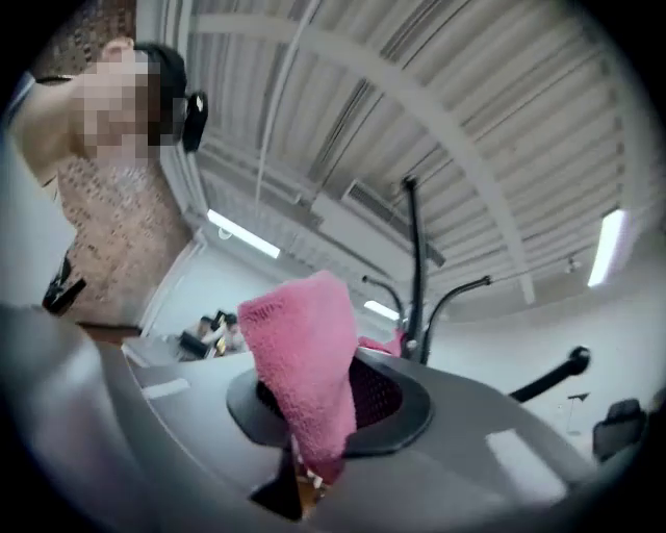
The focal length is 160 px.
Is the spot at pixel (347, 273) farther from the camera than the spot at pixel (270, 135), or is it the other way around?
the spot at pixel (347, 273)
Distance, the spot at pixel (270, 135) to the spot at pixel (347, 273)? Say it as you would aloud.
two hundred sixty-six centimetres
Is it the spot at pixel (198, 268) or the spot at pixel (199, 195) that's closer to the camera?
the spot at pixel (199, 195)
